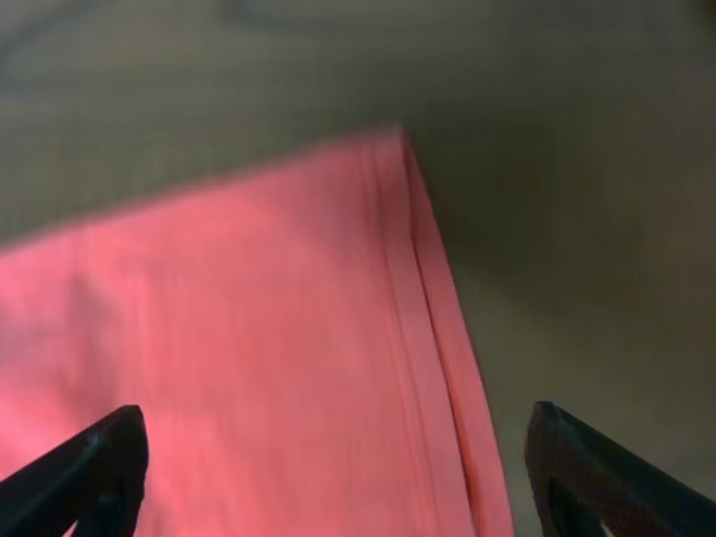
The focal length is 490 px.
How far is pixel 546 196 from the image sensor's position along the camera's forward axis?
20.3cm

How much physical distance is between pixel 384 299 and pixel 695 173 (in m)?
0.13

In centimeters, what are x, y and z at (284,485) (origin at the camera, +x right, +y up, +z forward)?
(-3.1, -9.1, 20.0)

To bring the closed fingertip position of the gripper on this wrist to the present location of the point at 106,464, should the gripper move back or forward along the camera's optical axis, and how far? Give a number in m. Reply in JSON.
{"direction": "back", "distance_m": 0.018}

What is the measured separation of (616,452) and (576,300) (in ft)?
0.44

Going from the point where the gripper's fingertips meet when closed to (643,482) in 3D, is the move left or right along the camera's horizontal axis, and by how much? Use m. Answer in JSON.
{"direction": "right", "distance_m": 0.043}

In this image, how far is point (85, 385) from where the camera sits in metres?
0.21

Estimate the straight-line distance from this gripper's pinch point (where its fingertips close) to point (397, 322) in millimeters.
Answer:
112

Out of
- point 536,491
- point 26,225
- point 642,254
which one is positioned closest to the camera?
point 536,491

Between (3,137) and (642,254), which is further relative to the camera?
(3,137)

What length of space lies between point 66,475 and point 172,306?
0.505 feet

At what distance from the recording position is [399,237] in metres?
0.21

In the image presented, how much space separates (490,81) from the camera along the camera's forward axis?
0.21 meters

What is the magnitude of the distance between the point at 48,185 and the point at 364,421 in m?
0.19

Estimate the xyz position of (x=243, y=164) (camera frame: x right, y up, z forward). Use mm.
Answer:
(-52, 47, 218)

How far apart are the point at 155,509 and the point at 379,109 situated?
0.20 m

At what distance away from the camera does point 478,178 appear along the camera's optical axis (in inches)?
8.14

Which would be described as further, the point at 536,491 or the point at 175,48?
the point at 175,48

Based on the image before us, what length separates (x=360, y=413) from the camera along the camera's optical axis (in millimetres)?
201

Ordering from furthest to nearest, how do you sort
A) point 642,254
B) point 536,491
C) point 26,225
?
point 26,225 → point 642,254 → point 536,491

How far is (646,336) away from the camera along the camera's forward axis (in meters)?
0.19

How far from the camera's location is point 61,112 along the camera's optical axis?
0.753 ft

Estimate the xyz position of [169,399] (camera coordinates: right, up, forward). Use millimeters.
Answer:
(-83, -58, 209)

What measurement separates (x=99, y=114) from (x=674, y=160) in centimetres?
25.7

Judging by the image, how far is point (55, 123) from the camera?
0.23 meters

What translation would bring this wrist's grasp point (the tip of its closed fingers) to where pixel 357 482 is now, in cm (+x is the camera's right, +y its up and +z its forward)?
(0.5, -5.3, 10.3)
